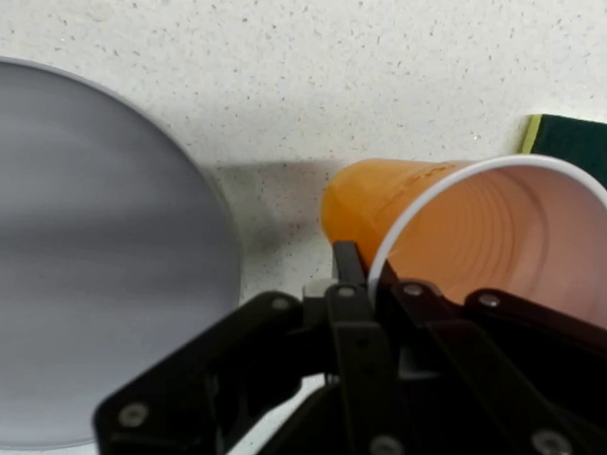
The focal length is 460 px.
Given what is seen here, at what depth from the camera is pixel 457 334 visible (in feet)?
0.33

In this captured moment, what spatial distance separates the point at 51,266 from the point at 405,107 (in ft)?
0.80

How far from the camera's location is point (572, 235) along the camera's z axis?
17.6 centimetres

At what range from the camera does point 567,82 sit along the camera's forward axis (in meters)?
0.31

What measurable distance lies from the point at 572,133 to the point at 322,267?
18.1cm

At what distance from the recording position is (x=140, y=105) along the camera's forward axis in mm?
257

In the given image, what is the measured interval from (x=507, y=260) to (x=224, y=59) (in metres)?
0.18

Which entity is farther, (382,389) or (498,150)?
(498,150)

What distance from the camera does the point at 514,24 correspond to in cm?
28.4

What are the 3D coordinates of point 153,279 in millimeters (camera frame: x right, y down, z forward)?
(-98, 34, 296)

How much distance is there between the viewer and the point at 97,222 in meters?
0.28

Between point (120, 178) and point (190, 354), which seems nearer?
point (190, 354)

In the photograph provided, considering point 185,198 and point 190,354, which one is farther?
point 185,198

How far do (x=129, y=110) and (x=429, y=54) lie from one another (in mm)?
178

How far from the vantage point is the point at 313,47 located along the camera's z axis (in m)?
0.26

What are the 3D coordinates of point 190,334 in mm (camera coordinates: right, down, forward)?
(-79, 74, 315)

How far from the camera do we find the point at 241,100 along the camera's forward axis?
268 millimetres

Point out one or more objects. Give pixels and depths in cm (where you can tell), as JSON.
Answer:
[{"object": "cup", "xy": [369, 196]}, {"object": "grey plate", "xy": [40, 253], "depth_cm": 27.5}]
